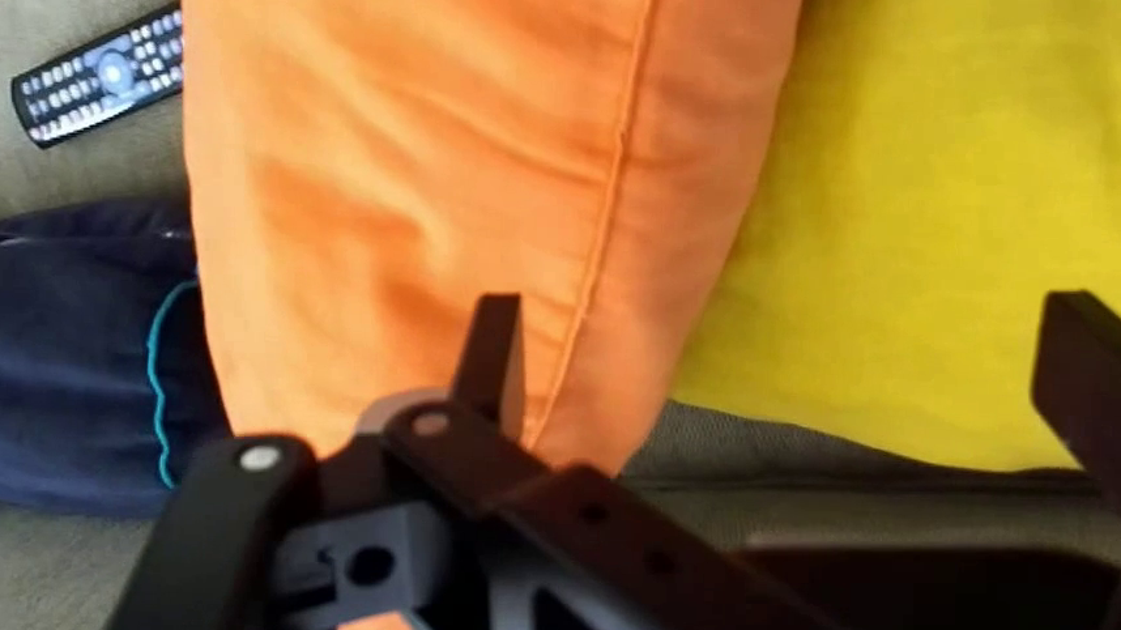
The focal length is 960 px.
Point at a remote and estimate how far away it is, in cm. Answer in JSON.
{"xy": [92, 86], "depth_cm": 59.4}
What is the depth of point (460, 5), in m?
0.240
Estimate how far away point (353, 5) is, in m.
0.259
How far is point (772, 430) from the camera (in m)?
0.476
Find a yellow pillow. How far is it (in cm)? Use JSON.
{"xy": [1090, 102], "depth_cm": 27.6}
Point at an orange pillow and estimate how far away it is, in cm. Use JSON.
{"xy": [491, 1], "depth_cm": 23.6}
